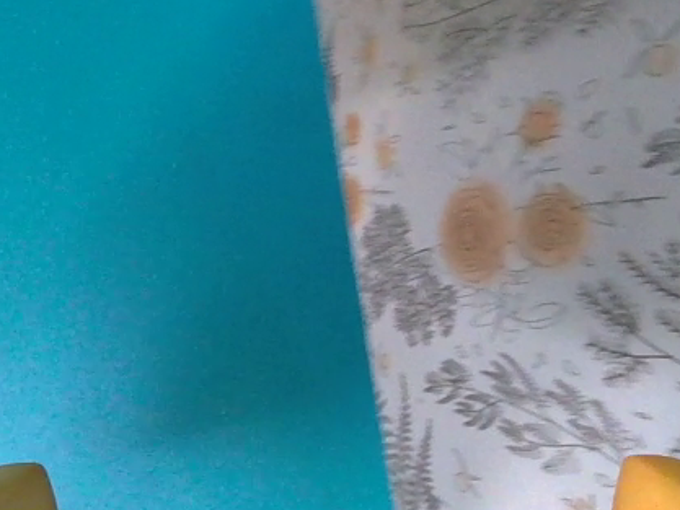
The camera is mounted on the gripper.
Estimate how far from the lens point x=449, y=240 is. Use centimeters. 27.7 centimeters
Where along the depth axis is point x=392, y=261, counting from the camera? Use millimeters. 317 millimeters
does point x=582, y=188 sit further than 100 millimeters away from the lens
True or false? true
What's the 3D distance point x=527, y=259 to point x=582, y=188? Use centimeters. 3.5 centimeters
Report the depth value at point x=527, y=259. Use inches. 9.3 inches
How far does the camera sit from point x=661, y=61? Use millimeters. 188 millimeters
